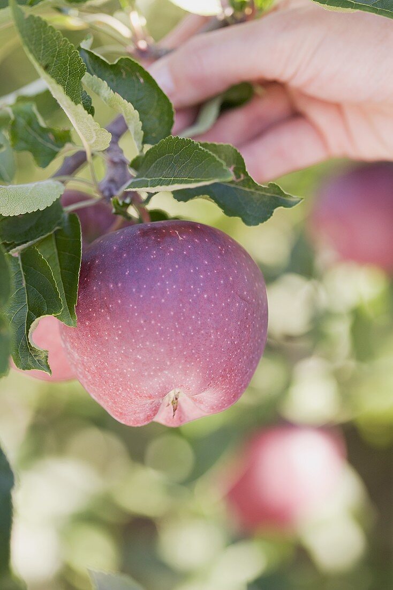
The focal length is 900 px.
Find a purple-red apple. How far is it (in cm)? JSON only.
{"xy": [167, 323], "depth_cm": 31.5}
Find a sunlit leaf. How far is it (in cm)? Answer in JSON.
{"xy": [135, 92], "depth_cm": 33.7}
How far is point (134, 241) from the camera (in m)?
0.32
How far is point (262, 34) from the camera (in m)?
0.40
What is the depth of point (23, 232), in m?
0.33
